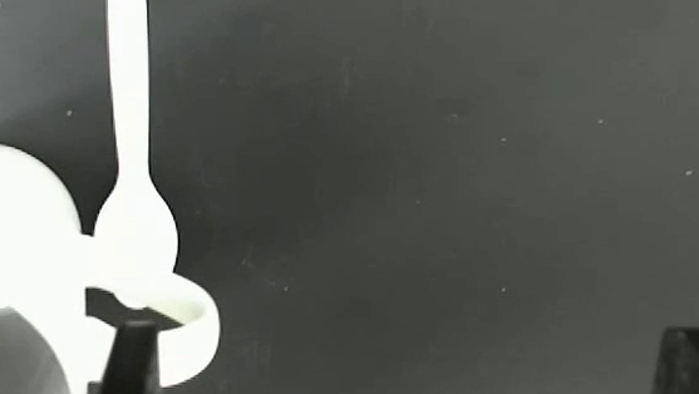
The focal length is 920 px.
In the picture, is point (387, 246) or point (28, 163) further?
point (387, 246)

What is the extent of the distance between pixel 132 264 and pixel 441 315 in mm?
130

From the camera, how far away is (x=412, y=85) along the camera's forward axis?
13.86 inches

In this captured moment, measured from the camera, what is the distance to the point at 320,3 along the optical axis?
33.5 cm

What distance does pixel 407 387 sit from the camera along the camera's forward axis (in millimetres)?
396

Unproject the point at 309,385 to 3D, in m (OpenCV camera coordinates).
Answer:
(-0.017, 0.080, 0.386)

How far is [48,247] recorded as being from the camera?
25.0cm

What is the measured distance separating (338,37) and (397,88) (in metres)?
0.030

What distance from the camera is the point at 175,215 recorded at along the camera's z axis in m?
0.348

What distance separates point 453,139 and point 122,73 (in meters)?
0.128

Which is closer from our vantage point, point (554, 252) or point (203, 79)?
point (203, 79)

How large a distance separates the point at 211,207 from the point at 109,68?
2.56 inches

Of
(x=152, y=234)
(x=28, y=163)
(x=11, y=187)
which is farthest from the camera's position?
(x=152, y=234)

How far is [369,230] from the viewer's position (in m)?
0.368

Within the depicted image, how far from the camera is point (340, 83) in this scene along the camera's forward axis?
34.6 centimetres

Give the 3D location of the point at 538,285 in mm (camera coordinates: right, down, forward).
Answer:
(77, 37, 392)

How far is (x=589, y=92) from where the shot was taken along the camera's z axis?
1.209 feet

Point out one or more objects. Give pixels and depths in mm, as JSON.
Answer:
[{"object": "spoon", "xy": [131, 59], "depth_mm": 326}]
